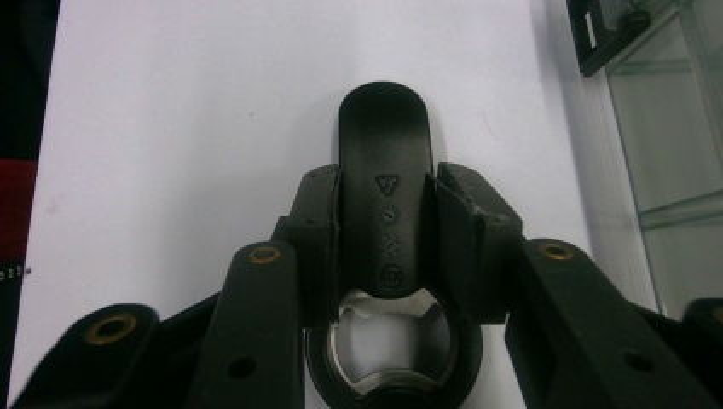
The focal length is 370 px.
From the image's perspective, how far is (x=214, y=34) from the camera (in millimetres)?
125

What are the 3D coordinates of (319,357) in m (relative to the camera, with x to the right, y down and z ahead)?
(-0.009, 0.035, 0.085)

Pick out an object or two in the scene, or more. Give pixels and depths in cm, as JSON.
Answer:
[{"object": "black bottle opener", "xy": [384, 171], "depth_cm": 9.3}]

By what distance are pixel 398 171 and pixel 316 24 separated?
2.59 inches

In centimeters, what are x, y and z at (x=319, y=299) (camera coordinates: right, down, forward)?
(-0.8, 1.9, 7.5)

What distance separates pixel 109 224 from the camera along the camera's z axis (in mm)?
111

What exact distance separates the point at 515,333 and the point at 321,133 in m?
0.077

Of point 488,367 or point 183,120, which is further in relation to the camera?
point 183,120

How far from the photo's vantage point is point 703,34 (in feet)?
0.265

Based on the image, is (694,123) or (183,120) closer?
(694,123)

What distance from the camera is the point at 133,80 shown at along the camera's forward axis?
0.122 metres

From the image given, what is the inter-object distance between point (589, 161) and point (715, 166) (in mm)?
32

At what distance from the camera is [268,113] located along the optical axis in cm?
11.7

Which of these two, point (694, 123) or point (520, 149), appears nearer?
point (694, 123)

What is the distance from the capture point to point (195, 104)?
119 millimetres

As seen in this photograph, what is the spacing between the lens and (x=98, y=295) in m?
0.106

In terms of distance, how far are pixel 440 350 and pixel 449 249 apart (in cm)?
3.1

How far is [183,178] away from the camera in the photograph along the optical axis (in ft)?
0.372
